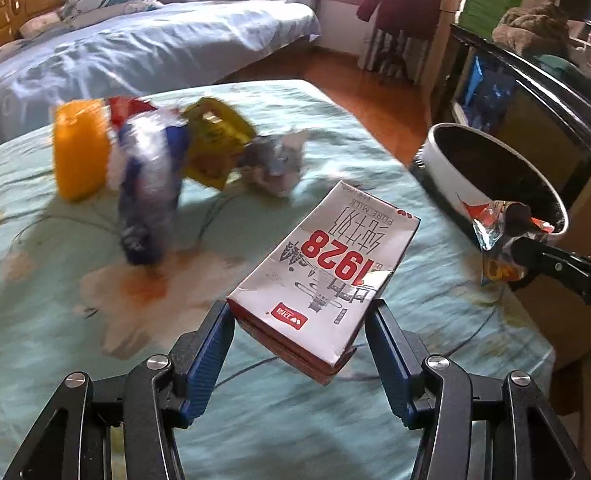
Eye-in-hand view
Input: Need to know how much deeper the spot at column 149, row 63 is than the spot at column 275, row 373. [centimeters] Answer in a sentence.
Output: The spot at column 149, row 63 sits 37.8 cm further back.
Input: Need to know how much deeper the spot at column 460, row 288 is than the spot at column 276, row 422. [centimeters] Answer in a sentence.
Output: The spot at column 460, row 288 sits 6.7 cm further back.
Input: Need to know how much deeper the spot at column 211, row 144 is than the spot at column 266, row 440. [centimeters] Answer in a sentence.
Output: The spot at column 211, row 144 sits 7.8 cm further back.
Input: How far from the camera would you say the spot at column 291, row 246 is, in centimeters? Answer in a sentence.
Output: That's 12.5 cm.
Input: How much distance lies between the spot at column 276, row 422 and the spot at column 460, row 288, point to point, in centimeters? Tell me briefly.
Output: Somewhere around 15.7 cm.
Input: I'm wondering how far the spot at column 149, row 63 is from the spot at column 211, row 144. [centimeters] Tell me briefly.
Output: Somewhere around 53.2 cm.
